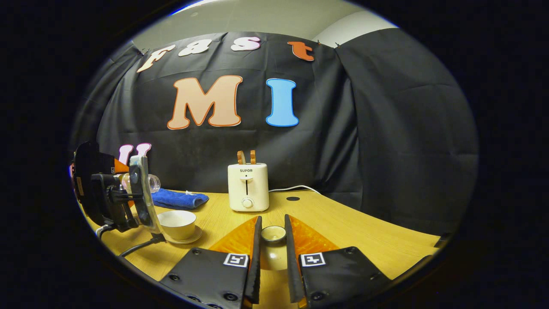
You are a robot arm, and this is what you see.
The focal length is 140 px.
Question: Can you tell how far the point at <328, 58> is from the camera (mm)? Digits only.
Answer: 736

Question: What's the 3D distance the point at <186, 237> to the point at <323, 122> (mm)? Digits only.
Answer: 838

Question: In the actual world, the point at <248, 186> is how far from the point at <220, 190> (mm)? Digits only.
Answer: 340

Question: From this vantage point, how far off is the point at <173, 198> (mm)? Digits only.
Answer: 378

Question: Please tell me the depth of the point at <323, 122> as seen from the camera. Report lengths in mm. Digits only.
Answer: 743

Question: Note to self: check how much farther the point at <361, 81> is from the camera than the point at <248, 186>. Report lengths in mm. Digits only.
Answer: 228

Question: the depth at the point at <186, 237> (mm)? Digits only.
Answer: 195

